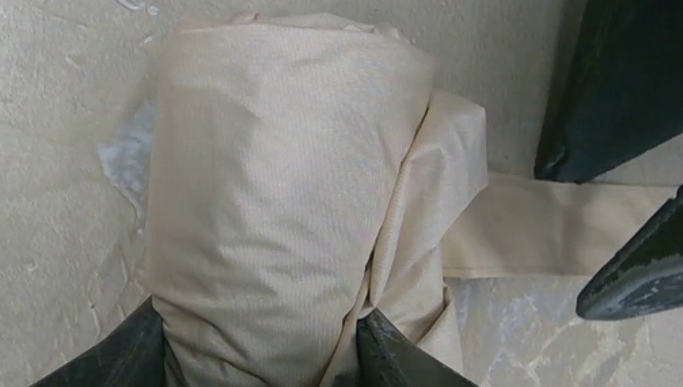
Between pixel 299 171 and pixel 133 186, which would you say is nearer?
pixel 299 171

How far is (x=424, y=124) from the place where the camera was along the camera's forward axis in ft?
0.409

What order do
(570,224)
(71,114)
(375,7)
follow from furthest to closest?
(570,224)
(375,7)
(71,114)

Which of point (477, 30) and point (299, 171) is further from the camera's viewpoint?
point (477, 30)

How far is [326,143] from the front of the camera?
0.109m

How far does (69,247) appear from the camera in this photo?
0.147 meters

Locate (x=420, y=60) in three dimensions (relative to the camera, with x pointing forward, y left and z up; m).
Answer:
(0.120, -0.015, 0.026)

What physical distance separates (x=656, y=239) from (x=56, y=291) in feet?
0.468

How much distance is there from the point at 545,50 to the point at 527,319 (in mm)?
83

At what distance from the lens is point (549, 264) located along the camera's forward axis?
190 millimetres

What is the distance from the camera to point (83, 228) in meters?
0.147

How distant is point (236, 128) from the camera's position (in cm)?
10.3

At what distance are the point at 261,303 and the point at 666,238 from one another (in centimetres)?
8.4

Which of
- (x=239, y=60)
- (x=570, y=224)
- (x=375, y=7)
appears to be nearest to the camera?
(x=239, y=60)

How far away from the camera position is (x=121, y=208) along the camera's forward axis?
0.150 m

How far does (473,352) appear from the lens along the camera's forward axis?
0.193m

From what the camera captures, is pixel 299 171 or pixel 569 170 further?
pixel 569 170

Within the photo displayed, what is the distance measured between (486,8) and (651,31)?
0.142 ft

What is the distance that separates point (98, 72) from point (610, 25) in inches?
4.84

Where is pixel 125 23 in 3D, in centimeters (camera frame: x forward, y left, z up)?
(14.4, 5.4, 4.2)

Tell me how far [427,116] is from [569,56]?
8.1 centimetres

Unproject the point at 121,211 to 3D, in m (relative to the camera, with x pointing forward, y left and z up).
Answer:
(0.150, 0.058, -0.005)

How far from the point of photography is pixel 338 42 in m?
0.109
